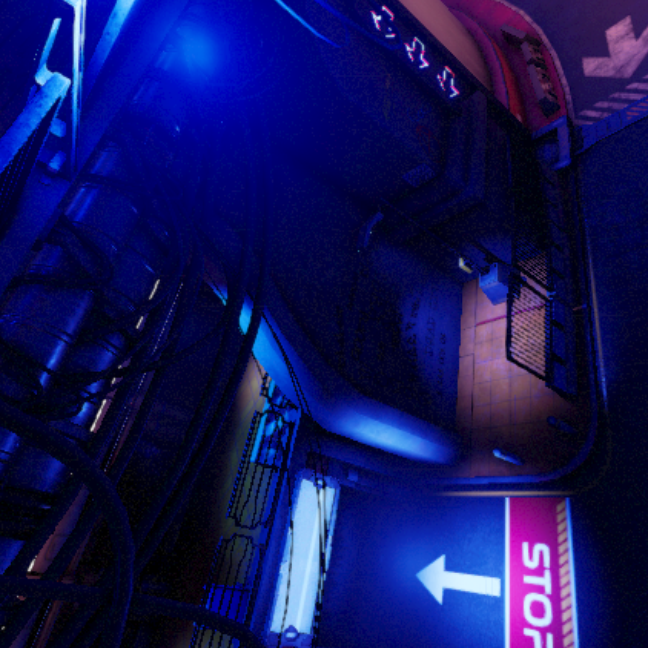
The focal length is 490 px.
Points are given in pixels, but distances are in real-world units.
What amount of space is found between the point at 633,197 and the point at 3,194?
597 inches

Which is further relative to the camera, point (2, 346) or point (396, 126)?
point (396, 126)

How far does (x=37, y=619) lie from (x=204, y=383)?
7918 mm

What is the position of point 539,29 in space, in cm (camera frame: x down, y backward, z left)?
(-1354, -2010, -994)

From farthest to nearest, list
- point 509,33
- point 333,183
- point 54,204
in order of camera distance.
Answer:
point 509,33
point 333,183
point 54,204

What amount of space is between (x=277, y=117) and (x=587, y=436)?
37.8 feet

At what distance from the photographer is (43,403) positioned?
5.84 metres

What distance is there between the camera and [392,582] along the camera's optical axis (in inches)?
622

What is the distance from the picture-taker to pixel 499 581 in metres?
12.9

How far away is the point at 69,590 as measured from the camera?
287 centimetres

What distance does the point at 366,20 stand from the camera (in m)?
12.5

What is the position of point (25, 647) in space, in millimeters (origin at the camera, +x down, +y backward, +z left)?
(8114, -14825, 7497)

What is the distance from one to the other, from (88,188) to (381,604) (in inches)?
561

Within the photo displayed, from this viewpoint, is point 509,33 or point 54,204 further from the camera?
point 509,33

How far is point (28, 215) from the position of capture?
203 inches

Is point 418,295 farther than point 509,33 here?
No

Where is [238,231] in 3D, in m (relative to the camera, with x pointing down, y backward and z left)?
(-2.43, -12.61, 2.10)

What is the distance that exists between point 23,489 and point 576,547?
439 inches

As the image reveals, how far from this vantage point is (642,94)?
46.8 feet

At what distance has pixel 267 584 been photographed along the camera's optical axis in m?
12.9

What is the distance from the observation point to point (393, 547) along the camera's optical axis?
16.3 metres

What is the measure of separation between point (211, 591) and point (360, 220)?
1055 cm

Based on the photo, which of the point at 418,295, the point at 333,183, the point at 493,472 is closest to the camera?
the point at 493,472
